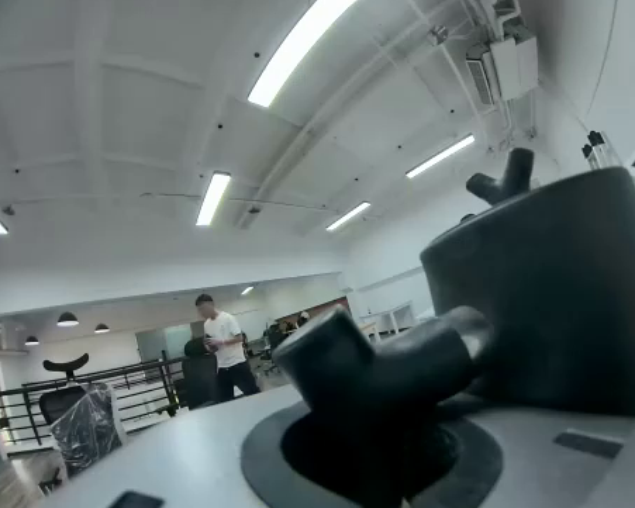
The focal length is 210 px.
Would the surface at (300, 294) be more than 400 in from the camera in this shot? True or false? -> False
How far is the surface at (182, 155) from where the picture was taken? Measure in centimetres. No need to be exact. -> 289 cm
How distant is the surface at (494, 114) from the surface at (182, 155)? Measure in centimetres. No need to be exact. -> 484 cm
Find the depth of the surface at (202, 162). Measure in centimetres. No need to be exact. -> 312 cm
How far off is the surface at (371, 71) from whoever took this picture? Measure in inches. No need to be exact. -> 82 in
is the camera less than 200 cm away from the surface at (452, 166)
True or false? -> False
